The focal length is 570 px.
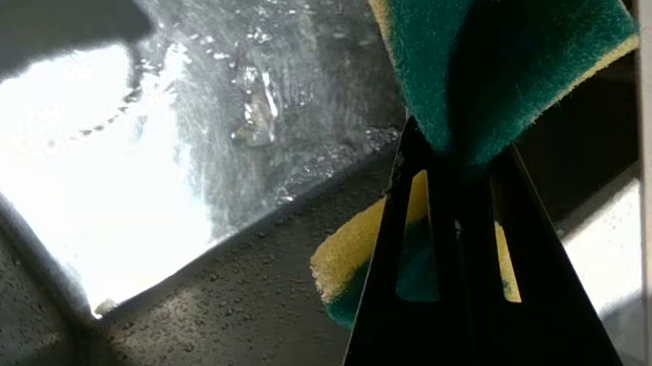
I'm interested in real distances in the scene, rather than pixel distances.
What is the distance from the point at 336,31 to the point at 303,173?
12.3cm

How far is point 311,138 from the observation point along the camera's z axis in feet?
1.591

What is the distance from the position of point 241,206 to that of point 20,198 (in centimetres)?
14.8

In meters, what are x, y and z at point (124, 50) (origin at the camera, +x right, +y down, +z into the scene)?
(-0.138, -0.093, 0.412)

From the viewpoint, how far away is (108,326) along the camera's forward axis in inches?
17.33

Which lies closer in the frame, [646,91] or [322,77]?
[646,91]

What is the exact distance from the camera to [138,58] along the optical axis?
417 mm

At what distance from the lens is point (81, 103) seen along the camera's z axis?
40.7 cm

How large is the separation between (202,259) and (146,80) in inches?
5.57

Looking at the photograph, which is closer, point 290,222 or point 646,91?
point 646,91

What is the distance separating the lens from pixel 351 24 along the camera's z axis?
1.583ft

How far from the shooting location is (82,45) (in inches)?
15.77

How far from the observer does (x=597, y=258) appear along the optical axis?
1.196ft

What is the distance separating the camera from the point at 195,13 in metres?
0.428

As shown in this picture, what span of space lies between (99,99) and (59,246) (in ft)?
0.339

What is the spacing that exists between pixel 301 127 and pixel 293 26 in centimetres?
8.2

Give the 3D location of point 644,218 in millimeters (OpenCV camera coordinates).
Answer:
(224, 26, 379)

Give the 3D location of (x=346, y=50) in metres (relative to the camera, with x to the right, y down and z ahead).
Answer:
(0.018, -0.113, 0.485)

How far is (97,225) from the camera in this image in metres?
0.426

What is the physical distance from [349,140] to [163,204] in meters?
0.159
